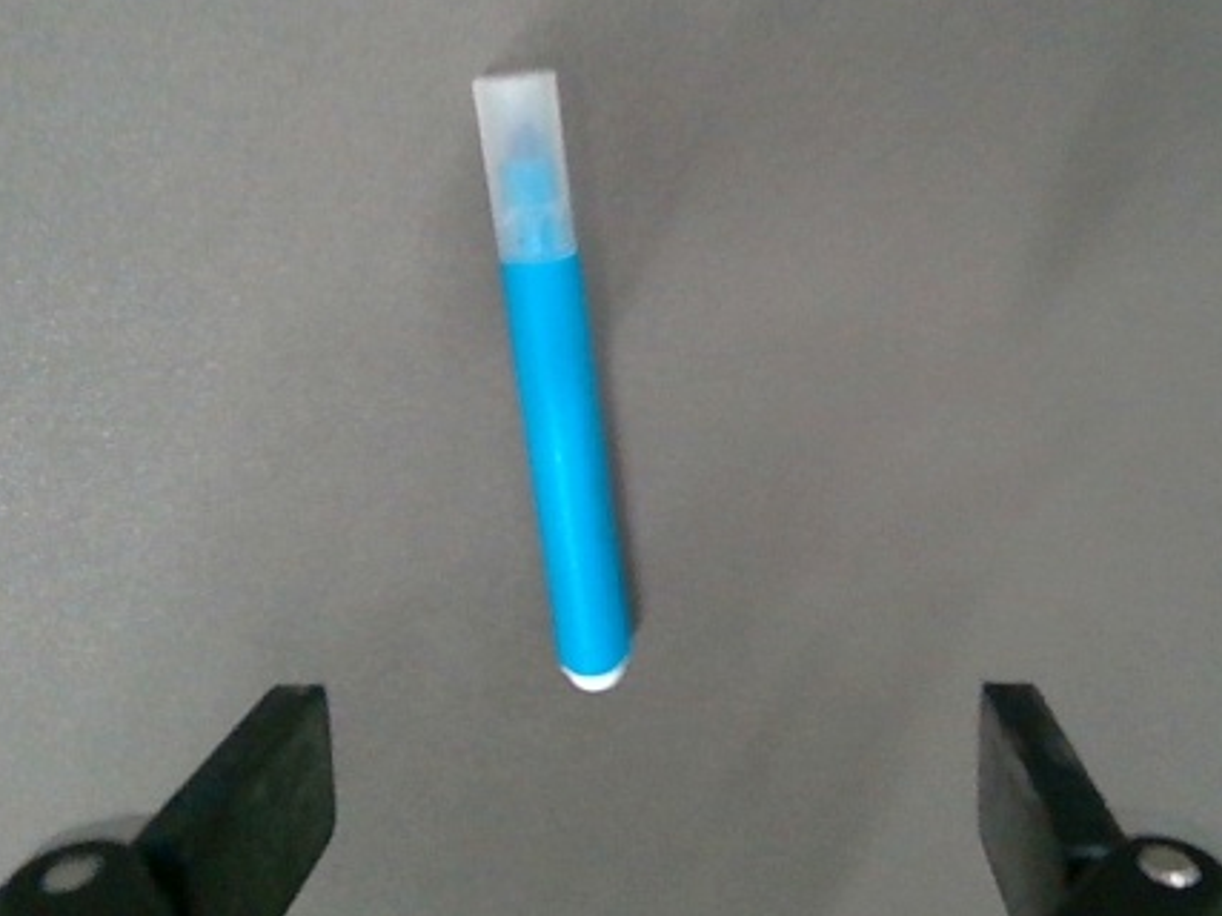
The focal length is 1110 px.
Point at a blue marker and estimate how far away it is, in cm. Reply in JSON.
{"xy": [516, 107], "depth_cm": 21.0}
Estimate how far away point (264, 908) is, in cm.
12.9
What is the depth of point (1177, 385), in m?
0.267
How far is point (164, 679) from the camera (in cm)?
23.1
